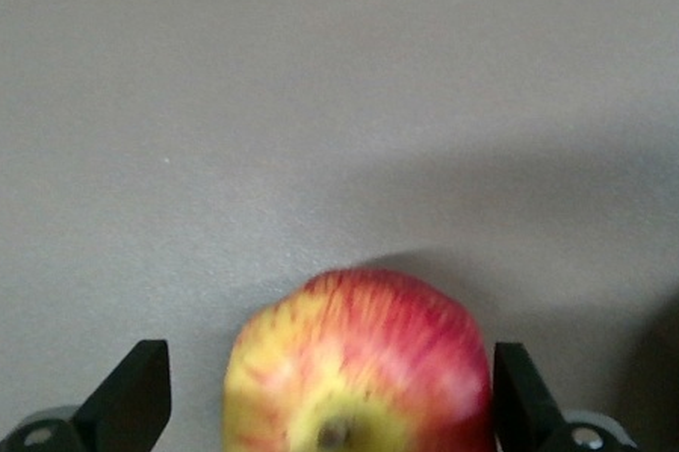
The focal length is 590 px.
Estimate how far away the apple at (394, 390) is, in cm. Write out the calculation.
True size ≈ 6.1 cm
Endpoints: (224, 390), (489, 390)
Apparent size = 489 - 224 = 265 px
Depth = focal length * true size / apparent size = 590 * 6.1 / 265 = 13.6 cm
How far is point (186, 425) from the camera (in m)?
0.193
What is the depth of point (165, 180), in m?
0.205
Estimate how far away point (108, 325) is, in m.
0.201
